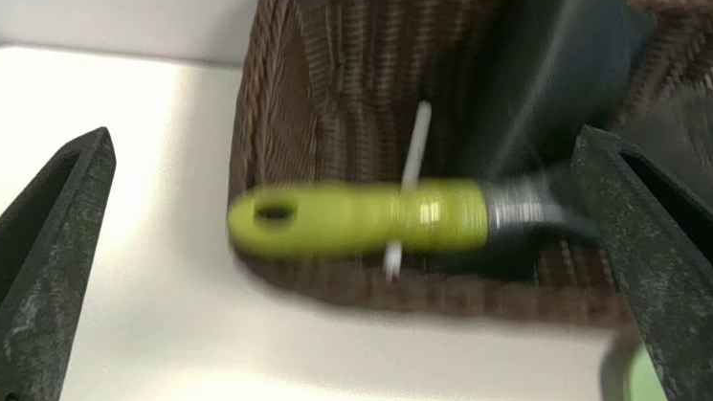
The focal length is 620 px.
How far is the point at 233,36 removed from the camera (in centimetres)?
40.3

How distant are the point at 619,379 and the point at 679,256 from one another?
0.284 meters

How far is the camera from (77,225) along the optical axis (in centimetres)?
9.6

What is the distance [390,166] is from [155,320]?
0.543ft

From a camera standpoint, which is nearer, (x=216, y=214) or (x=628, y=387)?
(x=628, y=387)

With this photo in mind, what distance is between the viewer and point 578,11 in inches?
12.37

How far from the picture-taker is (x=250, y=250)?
0.249 meters

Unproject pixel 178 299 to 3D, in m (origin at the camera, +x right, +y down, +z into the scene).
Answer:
(-0.100, 0.055, 0.340)

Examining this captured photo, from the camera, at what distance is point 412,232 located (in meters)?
0.269

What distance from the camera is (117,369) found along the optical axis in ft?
1.042

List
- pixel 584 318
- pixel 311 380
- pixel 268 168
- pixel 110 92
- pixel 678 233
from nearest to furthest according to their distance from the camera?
pixel 678 233
pixel 584 318
pixel 268 168
pixel 311 380
pixel 110 92

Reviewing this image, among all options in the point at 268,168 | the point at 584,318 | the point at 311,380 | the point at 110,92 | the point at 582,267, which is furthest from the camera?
the point at 110,92

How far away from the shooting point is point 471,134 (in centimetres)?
33.5

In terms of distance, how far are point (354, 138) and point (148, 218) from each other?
137mm

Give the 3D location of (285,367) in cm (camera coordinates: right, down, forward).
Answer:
(-3.8, 8.7, 32.9)

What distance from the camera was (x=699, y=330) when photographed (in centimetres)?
8.9

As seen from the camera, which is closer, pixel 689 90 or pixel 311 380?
pixel 311 380

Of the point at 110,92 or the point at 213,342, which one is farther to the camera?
the point at 110,92

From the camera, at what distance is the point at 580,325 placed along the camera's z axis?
254 millimetres

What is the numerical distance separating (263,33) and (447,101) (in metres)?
0.146

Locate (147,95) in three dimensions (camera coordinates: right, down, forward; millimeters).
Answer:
(-144, -73, 410)

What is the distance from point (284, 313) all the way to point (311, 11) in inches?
6.71

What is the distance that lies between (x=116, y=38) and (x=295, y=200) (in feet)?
0.806
